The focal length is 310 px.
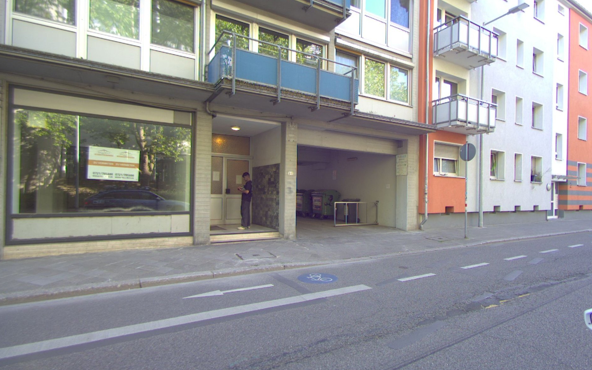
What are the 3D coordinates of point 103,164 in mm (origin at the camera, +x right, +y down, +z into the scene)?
(-4359, -452, 7063)

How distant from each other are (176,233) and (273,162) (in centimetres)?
347

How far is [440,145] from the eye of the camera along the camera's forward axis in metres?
13.1

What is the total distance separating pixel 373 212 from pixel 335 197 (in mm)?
2272

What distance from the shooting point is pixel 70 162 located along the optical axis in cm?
1740

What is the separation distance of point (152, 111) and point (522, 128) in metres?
17.4

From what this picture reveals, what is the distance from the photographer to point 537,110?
16.9 m

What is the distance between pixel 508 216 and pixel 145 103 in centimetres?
1684

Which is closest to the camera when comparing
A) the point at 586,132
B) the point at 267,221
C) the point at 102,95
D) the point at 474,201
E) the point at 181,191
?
the point at 102,95

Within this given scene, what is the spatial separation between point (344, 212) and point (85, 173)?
33.1ft

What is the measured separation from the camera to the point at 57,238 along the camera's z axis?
664 cm

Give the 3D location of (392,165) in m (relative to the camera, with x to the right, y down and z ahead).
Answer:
(3.94, -0.78, 12.60)

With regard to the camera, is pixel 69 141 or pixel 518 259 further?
pixel 69 141

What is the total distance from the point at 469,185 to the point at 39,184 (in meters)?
16.5

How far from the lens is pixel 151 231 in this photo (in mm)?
7516

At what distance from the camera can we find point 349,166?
49.1 ft

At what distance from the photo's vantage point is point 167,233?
25.2 feet

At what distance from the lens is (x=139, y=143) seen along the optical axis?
11.4m

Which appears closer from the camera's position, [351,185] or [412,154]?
[412,154]

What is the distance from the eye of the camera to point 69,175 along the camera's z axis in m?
17.4

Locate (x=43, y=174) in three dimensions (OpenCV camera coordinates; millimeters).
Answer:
(-8523, -336, 10543)

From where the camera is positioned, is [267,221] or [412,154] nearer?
[267,221]

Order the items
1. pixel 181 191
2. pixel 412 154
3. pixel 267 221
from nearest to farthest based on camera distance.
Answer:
1. pixel 181 191
2. pixel 267 221
3. pixel 412 154
